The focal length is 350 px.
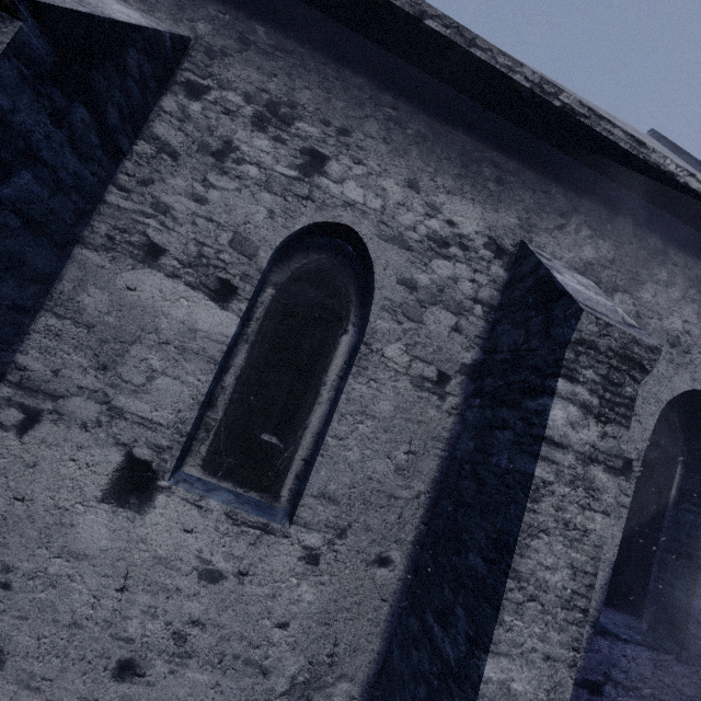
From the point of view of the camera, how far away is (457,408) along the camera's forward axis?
132 inches

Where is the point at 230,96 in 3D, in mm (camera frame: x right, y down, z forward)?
(-1089, -2302, 3182)

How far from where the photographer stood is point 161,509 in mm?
2809

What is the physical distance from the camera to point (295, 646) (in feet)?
9.55

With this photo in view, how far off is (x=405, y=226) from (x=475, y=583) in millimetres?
2978

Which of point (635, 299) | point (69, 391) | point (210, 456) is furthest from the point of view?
point (635, 299)

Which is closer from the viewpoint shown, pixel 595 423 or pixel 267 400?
pixel 595 423

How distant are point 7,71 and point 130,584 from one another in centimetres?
341

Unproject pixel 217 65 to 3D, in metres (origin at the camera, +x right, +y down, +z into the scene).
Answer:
(-1.21, -2.59, 3.18)

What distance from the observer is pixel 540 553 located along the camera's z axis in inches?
86.4

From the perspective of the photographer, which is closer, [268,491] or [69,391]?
[69,391]

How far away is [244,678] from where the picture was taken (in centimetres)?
282

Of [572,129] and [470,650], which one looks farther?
[572,129]

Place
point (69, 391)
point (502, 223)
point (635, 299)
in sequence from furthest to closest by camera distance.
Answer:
point (635, 299) → point (502, 223) → point (69, 391)

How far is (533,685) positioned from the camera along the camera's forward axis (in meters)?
2.09

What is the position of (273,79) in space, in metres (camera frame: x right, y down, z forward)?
(-0.72, -2.53, 3.27)

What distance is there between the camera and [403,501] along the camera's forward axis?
318 centimetres

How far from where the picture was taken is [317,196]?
326 cm

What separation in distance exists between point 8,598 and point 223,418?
1.92 meters

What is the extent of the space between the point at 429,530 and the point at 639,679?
2.72 metres

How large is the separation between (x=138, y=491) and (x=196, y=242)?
6.87 feet

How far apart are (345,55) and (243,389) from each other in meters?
3.40

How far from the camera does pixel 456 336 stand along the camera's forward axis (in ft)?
11.2
